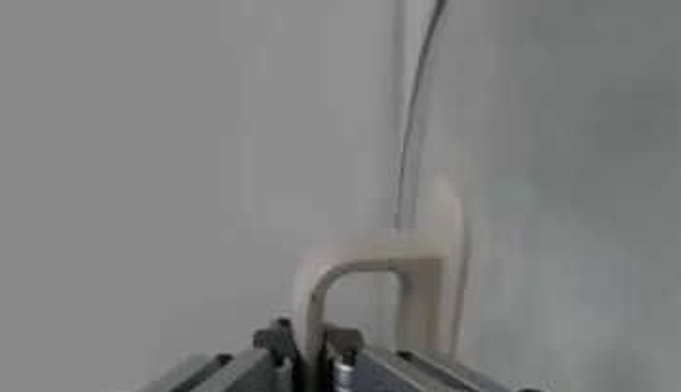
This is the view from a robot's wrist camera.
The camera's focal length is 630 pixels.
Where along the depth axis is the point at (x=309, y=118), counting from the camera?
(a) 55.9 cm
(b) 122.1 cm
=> (a)
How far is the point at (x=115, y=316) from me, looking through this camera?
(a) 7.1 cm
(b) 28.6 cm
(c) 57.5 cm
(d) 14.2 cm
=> (c)
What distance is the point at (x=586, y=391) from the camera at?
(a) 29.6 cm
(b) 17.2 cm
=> (a)
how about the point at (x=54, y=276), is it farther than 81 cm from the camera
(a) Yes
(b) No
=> (b)
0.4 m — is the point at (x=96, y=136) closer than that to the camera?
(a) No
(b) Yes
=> (a)
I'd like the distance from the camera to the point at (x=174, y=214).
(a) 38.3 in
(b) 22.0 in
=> (b)
